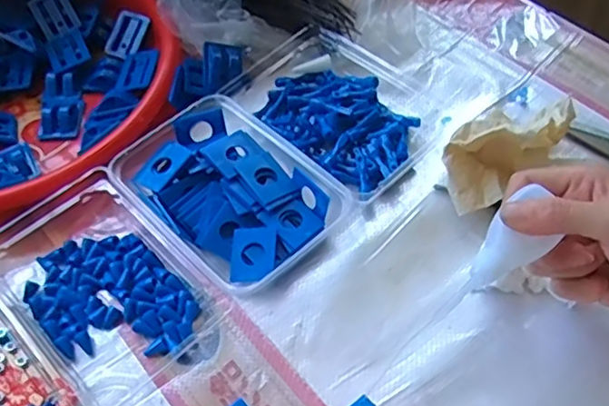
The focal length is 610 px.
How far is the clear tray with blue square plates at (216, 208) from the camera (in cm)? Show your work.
Endpoints: (152, 130), (299, 263)
Actual size ≈ 14.7 cm
Apparent size = sqrt((299 - 152)^2 + (263 - 130)^2) = 198 px
Depth = focal length * actual size / apparent size = 610 * 14.7 / 198 = 45.3 cm
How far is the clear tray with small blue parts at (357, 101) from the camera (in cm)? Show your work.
Endpoints: (265, 56), (409, 168)
Actual size ≈ 15.4 cm
Apparent size = sqrt((409 - 265)^2 + (168 - 56)^2) = 182 px
Depth = focal length * actual size / apparent size = 610 * 15.4 / 182 = 51.6 cm
